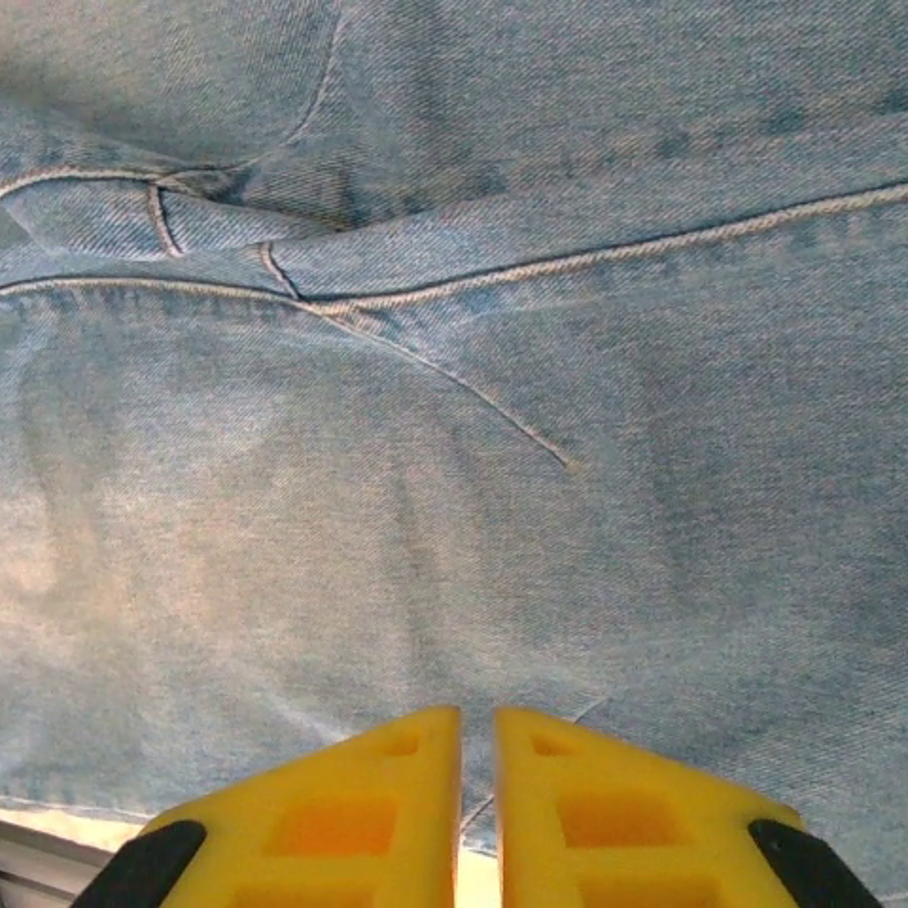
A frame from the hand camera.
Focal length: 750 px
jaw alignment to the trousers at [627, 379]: Right by 4cm, up by 1cm
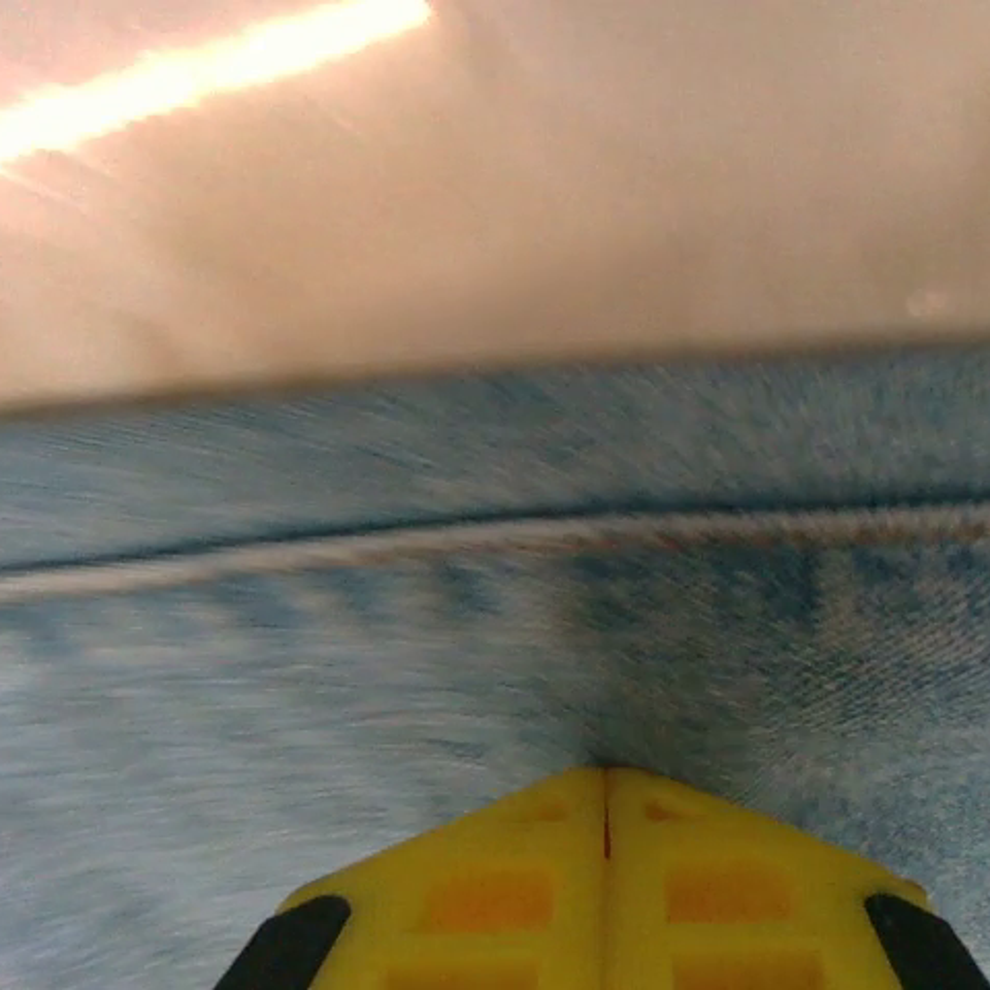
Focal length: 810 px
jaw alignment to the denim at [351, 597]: Left by 3cm, up by 3cm
